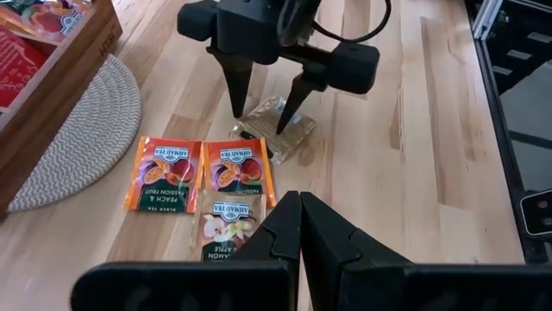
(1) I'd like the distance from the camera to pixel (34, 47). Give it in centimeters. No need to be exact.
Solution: 25 centimeters.
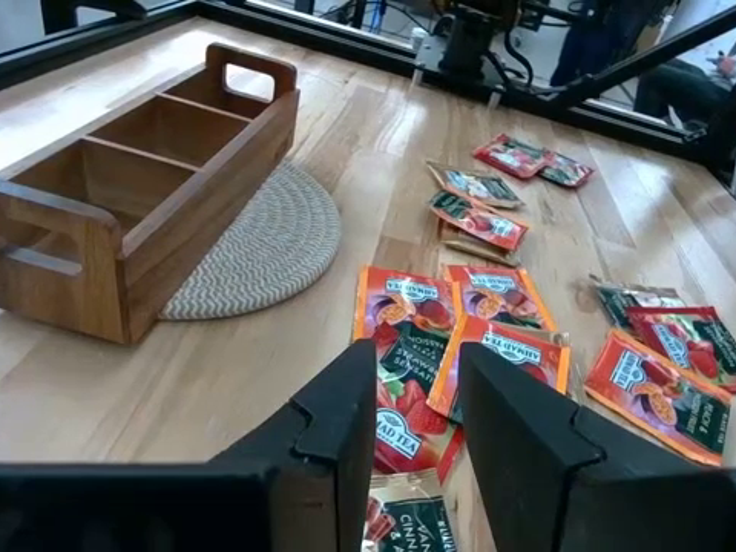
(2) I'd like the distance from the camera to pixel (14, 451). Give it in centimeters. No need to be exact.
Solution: 17 centimeters.
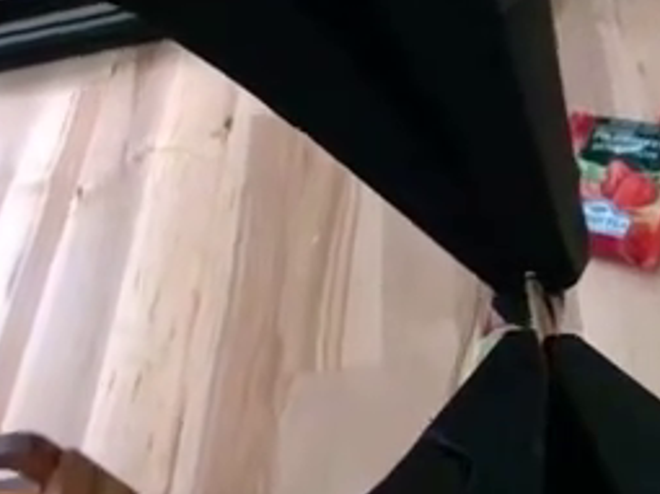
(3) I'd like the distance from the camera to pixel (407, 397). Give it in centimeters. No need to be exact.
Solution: 35 centimeters.
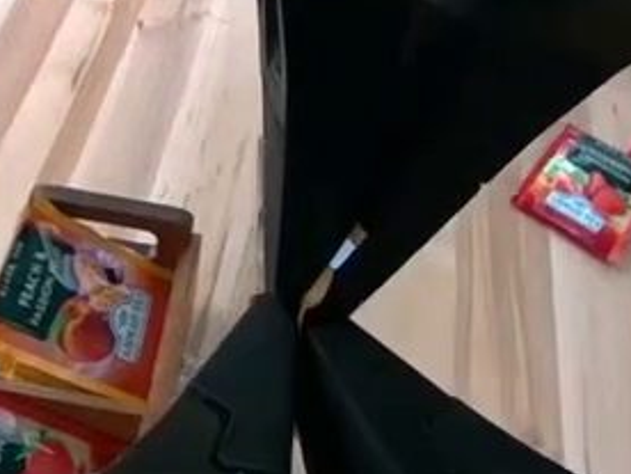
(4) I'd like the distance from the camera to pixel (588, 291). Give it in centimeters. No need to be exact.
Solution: 41 centimeters.
